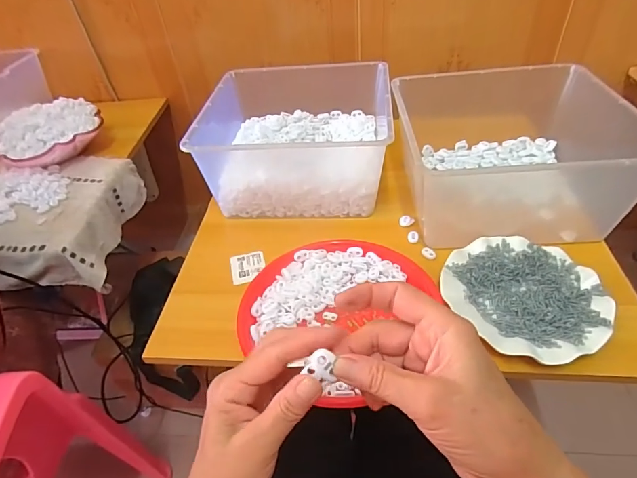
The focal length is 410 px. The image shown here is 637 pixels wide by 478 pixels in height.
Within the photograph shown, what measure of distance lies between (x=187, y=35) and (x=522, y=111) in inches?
28.51

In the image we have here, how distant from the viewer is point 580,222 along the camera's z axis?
22.69 inches

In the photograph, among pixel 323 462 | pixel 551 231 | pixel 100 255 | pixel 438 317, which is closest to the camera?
pixel 438 317

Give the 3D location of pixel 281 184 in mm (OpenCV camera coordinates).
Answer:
(-56, -81, 616)

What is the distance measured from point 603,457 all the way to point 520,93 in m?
0.707

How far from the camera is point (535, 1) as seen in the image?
85.0cm

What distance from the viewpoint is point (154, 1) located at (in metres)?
0.880

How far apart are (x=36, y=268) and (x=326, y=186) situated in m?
0.487

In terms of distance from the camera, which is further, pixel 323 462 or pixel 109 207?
pixel 109 207

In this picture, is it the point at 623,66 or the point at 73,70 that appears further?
the point at 73,70

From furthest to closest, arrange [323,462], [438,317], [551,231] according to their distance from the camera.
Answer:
1. [551,231]
2. [323,462]
3. [438,317]

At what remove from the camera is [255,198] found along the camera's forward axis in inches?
25.18

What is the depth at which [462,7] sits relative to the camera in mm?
869

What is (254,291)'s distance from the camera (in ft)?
1.708

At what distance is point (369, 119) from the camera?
767 mm

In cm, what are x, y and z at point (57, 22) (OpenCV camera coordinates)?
(-67.3, -55.8, 106.2)

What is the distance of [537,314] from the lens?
1.561 ft

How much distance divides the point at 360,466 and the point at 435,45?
86.0 cm

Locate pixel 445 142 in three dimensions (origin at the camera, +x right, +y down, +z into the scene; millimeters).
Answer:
(254, -191, 835)

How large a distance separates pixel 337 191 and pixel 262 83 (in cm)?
29.3

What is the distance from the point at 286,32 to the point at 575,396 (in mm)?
1003

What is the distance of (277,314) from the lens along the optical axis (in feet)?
1.650

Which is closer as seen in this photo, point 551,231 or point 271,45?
point 551,231
